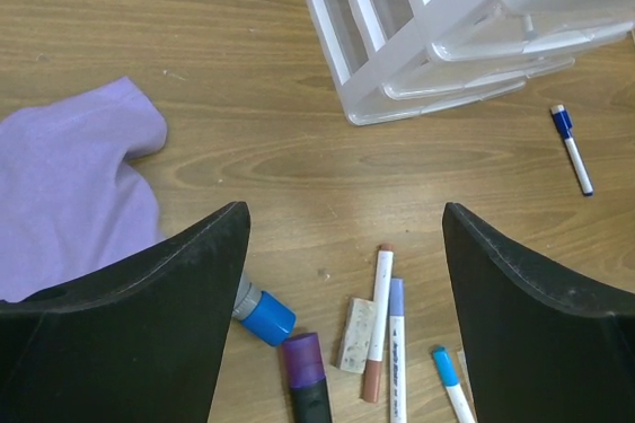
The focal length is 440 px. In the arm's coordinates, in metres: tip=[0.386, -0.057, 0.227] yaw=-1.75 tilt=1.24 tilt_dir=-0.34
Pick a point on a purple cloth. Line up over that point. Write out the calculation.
Purple cloth: pixel (67, 185)
Going straight down, the gripper lands at: (234, 264)
Gap right in the image ≈ -0.108 m
Gap up in the image ≈ 0.036 m
Image right, in the arm's axes = (cos(yaw), sin(yaw)) = (cos(-1.75), sin(-1.75)) = (-0.178, -0.984)
Image up, in the arm's axes = (-sin(yaw), cos(yaw)) = (0.984, -0.178)
Move = gap right × image right + gap up × image up = -0.108 × (-0.178, -0.984) + 0.036 × (0.984, -0.178) = (0.055, 0.100) m
New position = tip + move = (0.386, -0.057) + (0.055, 0.100) = (0.441, 0.043) m
Distance to move = √(0.055² + 0.100²) = 0.114 m
Lined up before moving (within 0.02 m)? 0.114 ≥ 0.02, so no
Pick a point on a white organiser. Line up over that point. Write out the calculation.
White organiser: pixel (452, 6)
Going straight down, the gripper lands at: (234, 264)
Gap right in the image ≈ 0.080 m
Gap up in the image ≈ 0.133 m
Image right, in the arm's axes = (cos(yaw), sin(yaw)) = (cos(-1.75), sin(-1.75)) = (-0.178, -0.984)
Image up, in the arm's axes = (-sin(yaw), cos(yaw)) = (0.984, -0.178)
Move = gap right × image right + gap up × image up = 0.080 × (-0.178, -0.984) + 0.133 × (0.984, -0.178) = (0.117, -0.102) m
New position = tip + move = (0.386, -0.057) + (0.117, -0.102) = (0.503, -0.159) m
Distance to move = √(0.117² + (-0.102)²) = 0.155 m
Lined up before moving (within 0.02 m)? 0.155 ≥ 0.02, so no
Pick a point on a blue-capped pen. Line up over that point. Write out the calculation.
Blue-capped pen: pixel (265, 317)
Going straight down, the gripper lands at: (234, 264)
Gap right in the image ≈ 0.020 m
Gap up in the image ≈ -0.037 m
Image right, in the arm's axes = (cos(yaw), sin(yaw)) = (cos(-1.75), sin(-1.75)) = (-0.178, -0.984)
Image up, in the arm's axes = (-sin(yaw), cos(yaw)) = (0.984, -0.178)
Move = gap right × image right + gap up × image up = 0.020 × (-0.178, -0.984) + (-0.037) × (0.984, -0.178) = (-0.040, -0.013) m
New position = tip + move = (0.386, -0.057) + (-0.040, -0.013) = (0.346, -0.070) m
Distance to move = √((-0.040)² + (-0.013)²) = 0.042 m
Lined up before moving (within 0.02 m)? 0.042 ≥ 0.02, so no
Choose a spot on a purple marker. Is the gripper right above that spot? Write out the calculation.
Purple marker: pixel (305, 373)
Going straight down, the gripper lands at: (234, 264)
Gap right in the image ≈ 0.053 m
Gap up in the image ≈ -0.076 m
Image right, in the arm's axes = (cos(yaw), sin(yaw)) = (cos(-1.75), sin(-1.75)) = (-0.178, -0.984)
Image up, in the arm's axes = (-sin(yaw), cos(yaw)) = (0.984, -0.178)
Move = gap right × image right + gap up × image up = 0.053 × (-0.178, -0.984) + (-0.076) × (0.984, -0.178) = (-0.084, -0.039) m
New position = tip + move = (0.386, -0.057) + (-0.084, -0.039) = (0.302, -0.096) m
Distance to move = √((-0.084)² + (-0.039)²) = 0.093 m
Lined up (within 0.02 m)? 0.093 ≥ 0.02, so no
